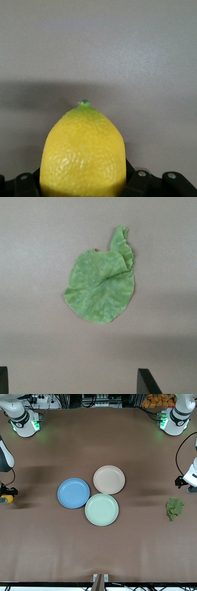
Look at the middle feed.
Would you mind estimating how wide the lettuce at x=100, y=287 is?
Probably around 0.10m.
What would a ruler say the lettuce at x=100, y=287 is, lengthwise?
About 0.15m, I think.
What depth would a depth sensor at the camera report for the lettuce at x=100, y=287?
I'd estimate 0.34m.
